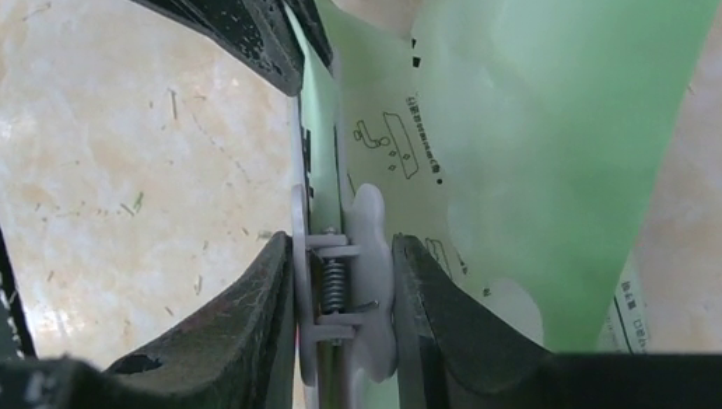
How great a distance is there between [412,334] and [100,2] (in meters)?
0.302

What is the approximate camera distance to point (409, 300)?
105 mm

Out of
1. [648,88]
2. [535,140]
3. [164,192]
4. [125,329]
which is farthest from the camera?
[125,329]

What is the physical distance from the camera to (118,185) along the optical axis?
35.1cm

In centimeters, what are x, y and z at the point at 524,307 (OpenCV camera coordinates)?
(4.3, 2.7, 16.3)

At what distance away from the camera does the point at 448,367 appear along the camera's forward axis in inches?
2.81

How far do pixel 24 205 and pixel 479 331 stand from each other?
352 mm

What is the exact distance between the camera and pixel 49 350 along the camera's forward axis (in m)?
0.385

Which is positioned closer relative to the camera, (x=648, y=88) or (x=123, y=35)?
(x=648, y=88)

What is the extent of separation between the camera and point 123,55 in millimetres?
331

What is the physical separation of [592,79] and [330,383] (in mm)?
99

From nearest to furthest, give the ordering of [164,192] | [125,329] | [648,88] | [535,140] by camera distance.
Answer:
[648,88]
[535,140]
[164,192]
[125,329]

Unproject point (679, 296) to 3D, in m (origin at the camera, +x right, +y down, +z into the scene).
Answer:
(0.168, 0.048, 0.319)

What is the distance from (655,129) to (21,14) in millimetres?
337

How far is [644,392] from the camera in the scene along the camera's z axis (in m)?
0.034

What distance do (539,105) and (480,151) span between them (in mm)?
24

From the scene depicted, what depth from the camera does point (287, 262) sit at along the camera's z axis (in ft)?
0.411

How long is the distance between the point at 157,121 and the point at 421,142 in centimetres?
19.4

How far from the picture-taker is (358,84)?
0.200m

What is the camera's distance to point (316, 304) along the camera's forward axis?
0.453 feet

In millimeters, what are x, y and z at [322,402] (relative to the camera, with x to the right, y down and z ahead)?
(-8, 42, 132)

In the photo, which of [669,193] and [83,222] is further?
[83,222]

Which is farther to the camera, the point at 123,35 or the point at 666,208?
the point at 123,35
